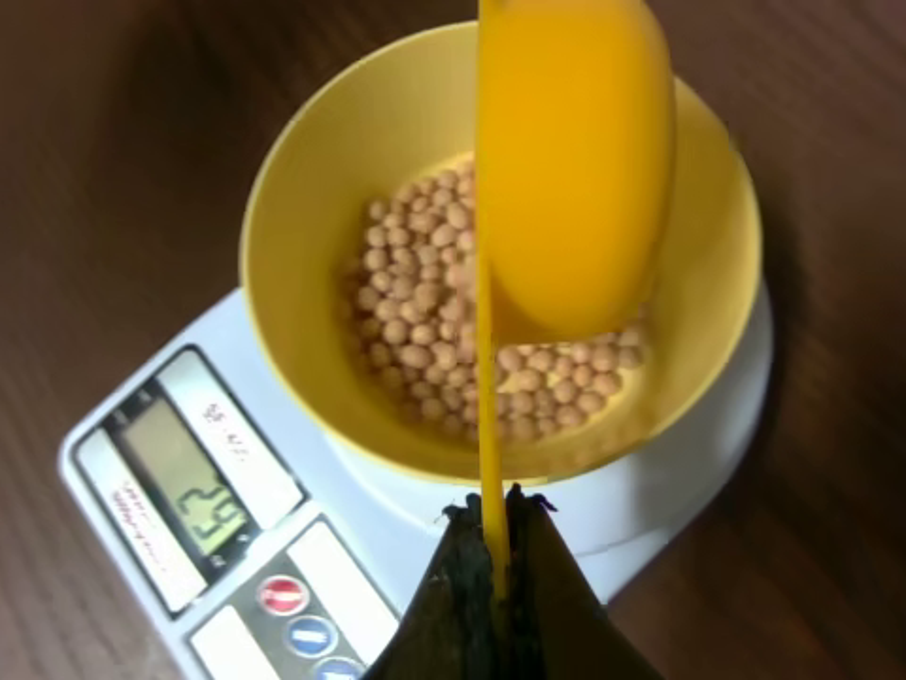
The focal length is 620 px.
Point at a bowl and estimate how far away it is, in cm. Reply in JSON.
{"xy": [380, 129], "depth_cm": 17.3}
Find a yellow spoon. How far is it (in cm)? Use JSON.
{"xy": [576, 104], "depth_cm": 9.3}
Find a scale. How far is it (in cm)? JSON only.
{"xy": [270, 537], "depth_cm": 18.5}
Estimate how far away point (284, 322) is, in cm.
14.6
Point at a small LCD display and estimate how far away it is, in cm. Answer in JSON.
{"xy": [204, 503], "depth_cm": 19.1}
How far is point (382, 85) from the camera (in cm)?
16.5
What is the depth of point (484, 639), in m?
0.060
